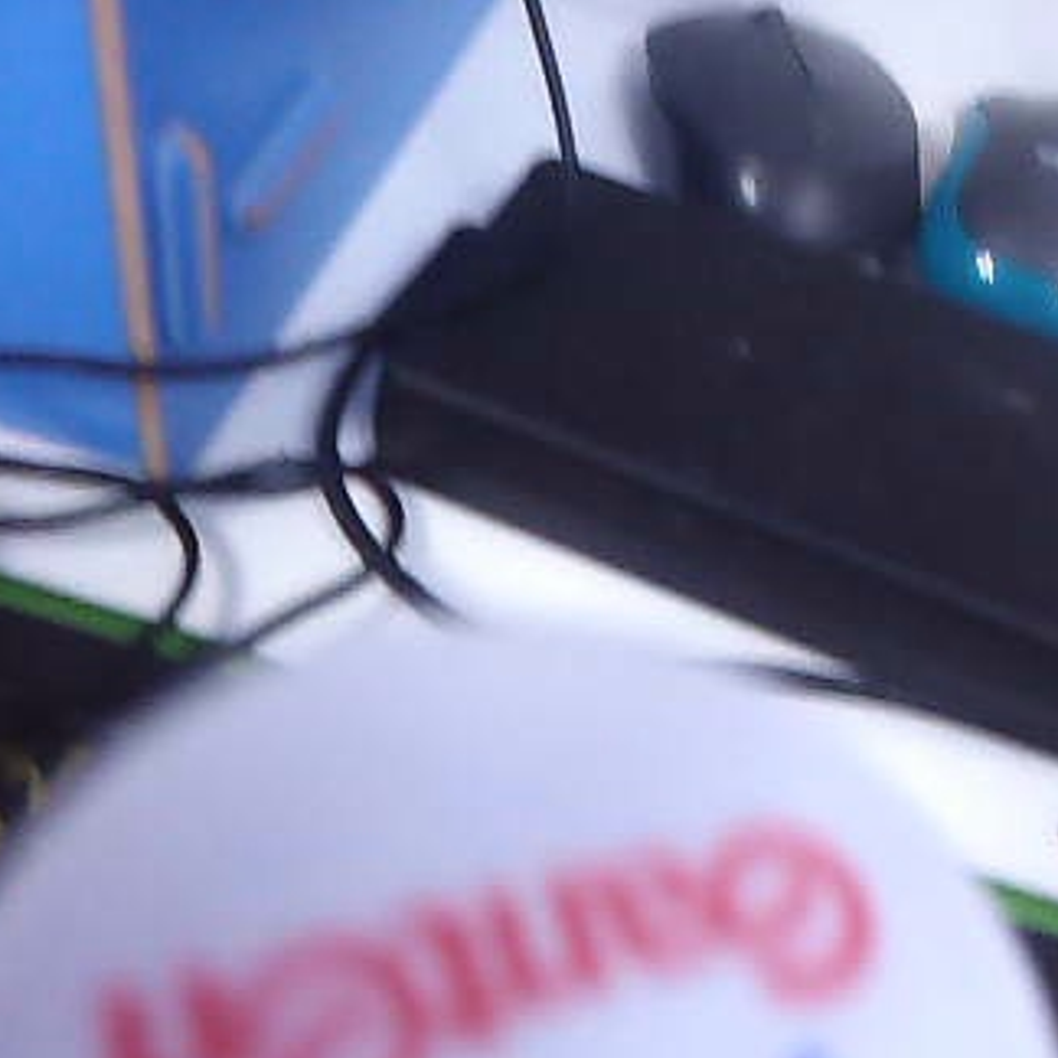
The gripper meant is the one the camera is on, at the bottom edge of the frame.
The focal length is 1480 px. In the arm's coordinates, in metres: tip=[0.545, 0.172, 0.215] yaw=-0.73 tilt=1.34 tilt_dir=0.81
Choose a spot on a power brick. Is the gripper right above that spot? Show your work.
Power brick: pixel (827, 448)
Where the gripper would land: below the image
Error right in the image ≈ 0.057 m
Error up in the image ≈ 0.153 m
Image right, in the arm's axes = (cos(yaw), sin(yaw)) = (cos(-0.73), sin(-0.73)) = (0.745, -0.667)
Image up, in the arm's axes = (-sin(yaw), cos(yaw)) = (0.667, 0.745)
Move = error right × image right + error up × image up = 0.057 × (0.745, -0.667) + 0.153 × (0.667, 0.745) = (0.145, 0.076) m
Target = tip + move = (0.545, 0.172) + (0.145, 0.076) = (0.690, 0.248) m
Distance to move = √(0.145² + 0.076²) = 0.164 m
Lined up (within 0.02 m)? 0.164 ≥ 0.02, so no
